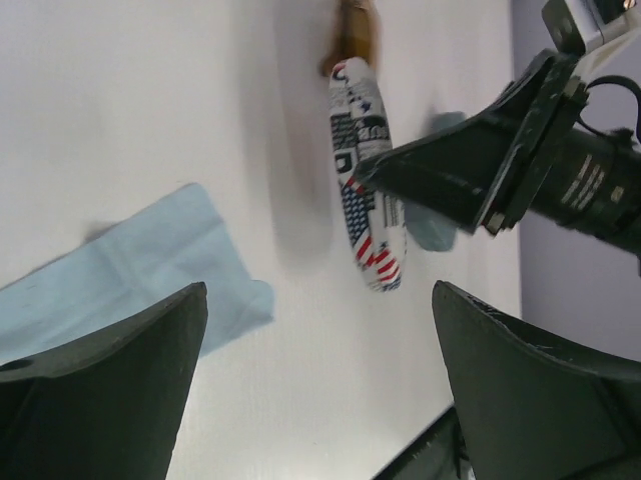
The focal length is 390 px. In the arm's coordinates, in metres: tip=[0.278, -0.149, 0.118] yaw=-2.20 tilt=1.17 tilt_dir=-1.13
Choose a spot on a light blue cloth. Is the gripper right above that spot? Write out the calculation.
Light blue cloth: pixel (174, 245)
Going straight down, the gripper lands at: (179, 279)
Gap right in the picture ≈ -0.002 m
Gap up in the picture ≈ 0.018 m
Picture right, in the arm's axes = (cos(yaw), sin(yaw)) = (cos(-2.20), sin(-2.20)) = (-0.589, -0.808)
Picture up, in the arm's axes = (-sin(yaw), cos(yaw)) = (0.808, -0.589)
Move = gap right × picture right + gap up × picture up = -0.002 × (-0.589, -0.808) + 0.018 × (0.808, -0.589) = (0.016, -0.009) m
Goal = tip + move = (0.278, -0.149) + (0.016, -0.009) = (0.294, -0.158) m
Length of the move = √(0.016² + (-0.009)²) = 0.018 m
Lined up (within 0.02 m)? 0.018 < 0.02, so yes
